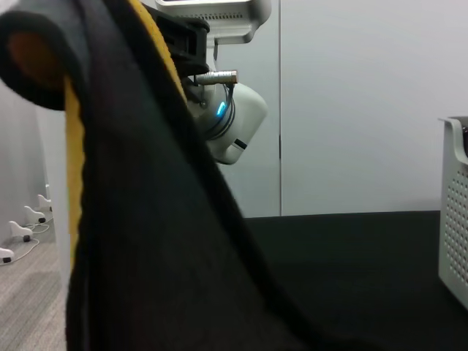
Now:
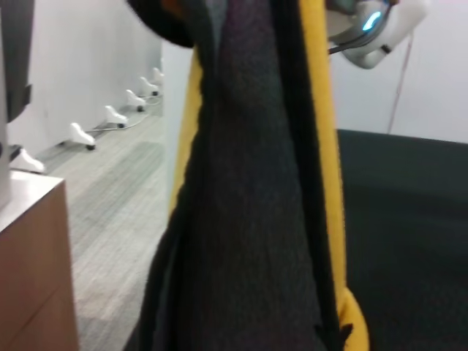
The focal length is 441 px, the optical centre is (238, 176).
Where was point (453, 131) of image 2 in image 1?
[332, 202]
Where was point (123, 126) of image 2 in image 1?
[10, 260]
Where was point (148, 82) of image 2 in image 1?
[34, 209]
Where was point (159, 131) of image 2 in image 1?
[51, 257]
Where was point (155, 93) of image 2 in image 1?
[42, 220]
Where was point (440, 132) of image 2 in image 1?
[322, 204]
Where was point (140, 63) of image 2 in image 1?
[23, 191]
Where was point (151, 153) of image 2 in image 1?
[45, 284]
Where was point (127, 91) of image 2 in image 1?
[10, 222]
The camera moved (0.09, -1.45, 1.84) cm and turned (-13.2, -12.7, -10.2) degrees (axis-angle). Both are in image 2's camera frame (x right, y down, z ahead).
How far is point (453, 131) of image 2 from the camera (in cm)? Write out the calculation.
Match in image 1: (332, 202)
Lens distortion: small
Corrected for the turn = (332, 202) rotated by (13.2, 12.7, 10.2) degrees = (445, 125)
Disparity in x = 445 - 453 = -8 px, too small to triangulate
Depth ≈ 74.3 cm
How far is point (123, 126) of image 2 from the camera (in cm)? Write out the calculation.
Match in image 1: (10, 260)
Lens distortion: small
Corrected for the turn = (10, 260) rotated by (13.2, 12.7, 10.2) degrees = (122, 125)
Disparity in x = 122 - 123 = -1 px, too small to triangulate
Depth ≈ 296.9 cm
